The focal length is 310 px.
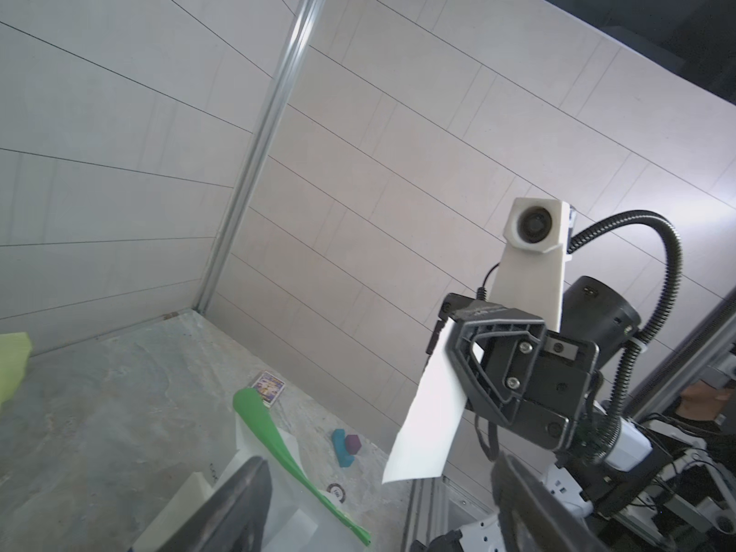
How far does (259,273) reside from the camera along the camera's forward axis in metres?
0.821

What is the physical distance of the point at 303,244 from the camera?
2.536 feet

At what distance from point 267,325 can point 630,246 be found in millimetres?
848

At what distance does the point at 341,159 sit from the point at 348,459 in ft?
2.031

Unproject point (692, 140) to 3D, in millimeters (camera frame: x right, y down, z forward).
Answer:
(577, -226, 528)

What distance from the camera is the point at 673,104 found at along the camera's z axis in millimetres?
529

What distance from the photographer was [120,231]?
579 mm

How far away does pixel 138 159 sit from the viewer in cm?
54.2

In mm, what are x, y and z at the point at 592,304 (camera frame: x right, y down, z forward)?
(195, 24, 255)

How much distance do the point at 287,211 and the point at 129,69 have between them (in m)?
0.360

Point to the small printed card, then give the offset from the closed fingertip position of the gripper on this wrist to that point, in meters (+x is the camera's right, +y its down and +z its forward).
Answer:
(268, 387), offset (-0.234, 0.189, 0.628)

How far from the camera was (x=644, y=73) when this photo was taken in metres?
0.535

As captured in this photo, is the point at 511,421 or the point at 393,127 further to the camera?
the point at 393,127

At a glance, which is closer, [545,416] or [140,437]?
[545,416]

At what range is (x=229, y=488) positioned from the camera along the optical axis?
0.251ft

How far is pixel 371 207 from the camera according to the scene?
71.3 cm

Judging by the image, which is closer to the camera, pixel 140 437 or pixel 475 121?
pixel 140 437

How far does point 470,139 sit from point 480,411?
1.880 feet
